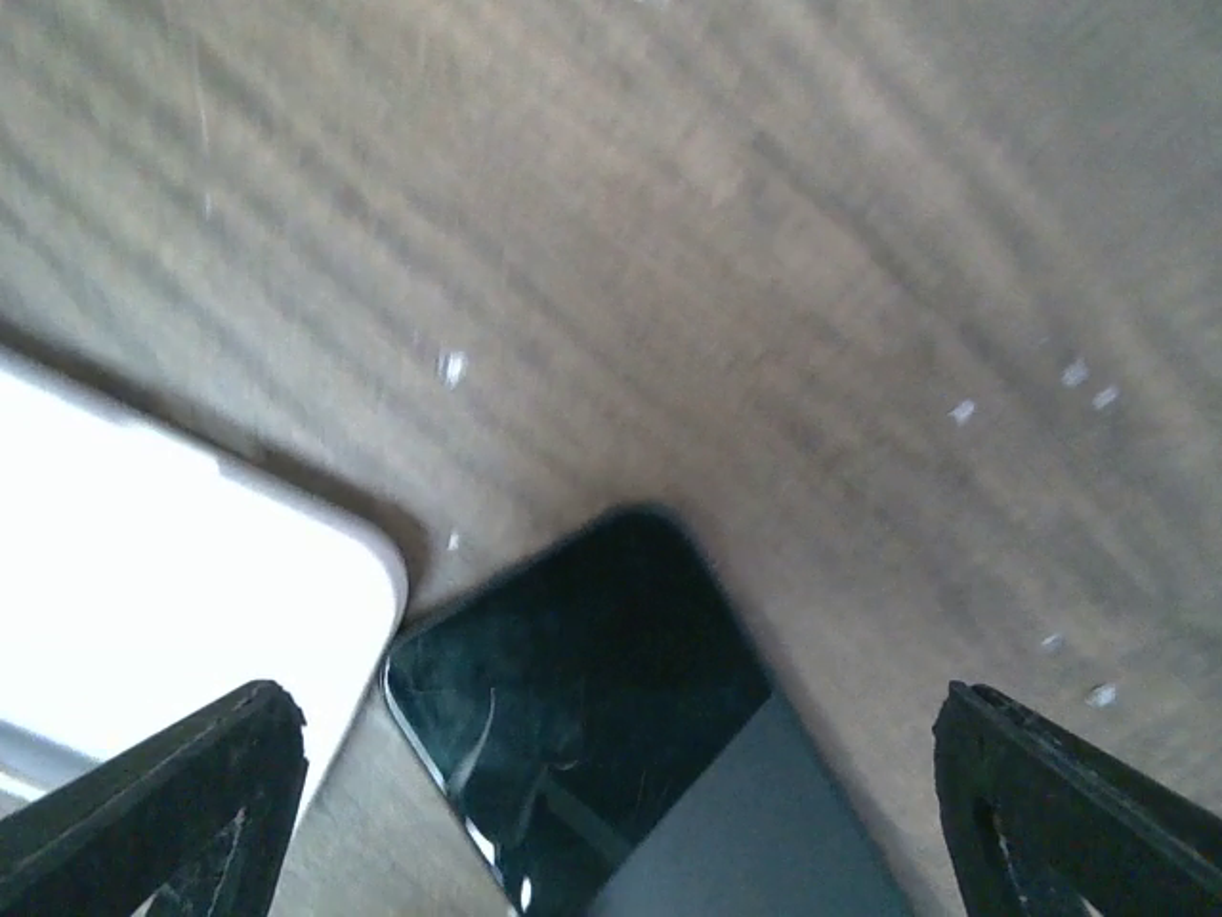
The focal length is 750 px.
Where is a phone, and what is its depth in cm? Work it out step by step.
Position in the image: (596, 717)
Opposite edges: (493, 868), (782, 696)
Size in the image = √((782 − 493)² + (868 − 696)²) = 336 px
Actual size ≈ 6.9 cm
Distance = focal length × actual size / size in the image = 750 × 6.9 / 336 = 15.4 cm
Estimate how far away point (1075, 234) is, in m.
0.151
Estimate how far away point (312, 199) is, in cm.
14.6
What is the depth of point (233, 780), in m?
0.079
